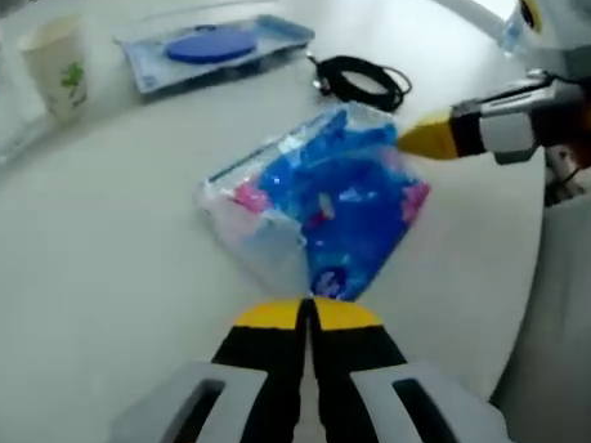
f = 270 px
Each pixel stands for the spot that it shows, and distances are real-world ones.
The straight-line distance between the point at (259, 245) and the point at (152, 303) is 67 mm.
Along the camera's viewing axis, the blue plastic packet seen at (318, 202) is 155 mm out.
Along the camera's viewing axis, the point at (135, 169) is 158 mm out.
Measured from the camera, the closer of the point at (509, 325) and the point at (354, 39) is the point at (509, 325).
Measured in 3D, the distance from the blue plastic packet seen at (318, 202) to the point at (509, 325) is 178 mm.
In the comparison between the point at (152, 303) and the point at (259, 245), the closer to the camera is the point at (152, 303).
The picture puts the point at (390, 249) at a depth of 163 mm.
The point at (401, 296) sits 153 mm from the camera.
